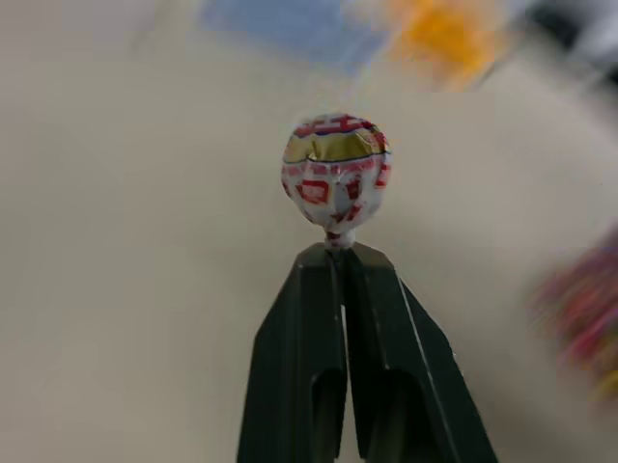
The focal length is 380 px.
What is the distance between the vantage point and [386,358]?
60 millimetres

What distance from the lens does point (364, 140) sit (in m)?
0.086

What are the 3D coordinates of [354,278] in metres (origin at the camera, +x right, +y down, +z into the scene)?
(0.010, 0.010, 0.080)

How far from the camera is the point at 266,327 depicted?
0.067 meters

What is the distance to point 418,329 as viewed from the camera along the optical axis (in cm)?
6.6

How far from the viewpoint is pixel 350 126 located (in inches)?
3.43

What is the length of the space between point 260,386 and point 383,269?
0.114 ft

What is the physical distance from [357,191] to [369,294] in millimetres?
25

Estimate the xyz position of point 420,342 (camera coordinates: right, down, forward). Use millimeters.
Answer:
(19, 18, 63)

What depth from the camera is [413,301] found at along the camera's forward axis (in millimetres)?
72

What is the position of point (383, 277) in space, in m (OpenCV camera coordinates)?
(0.015, 0.009, 0.076)

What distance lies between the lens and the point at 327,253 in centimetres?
8.8

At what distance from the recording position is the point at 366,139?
8.6cm

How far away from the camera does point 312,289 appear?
0.072 metres
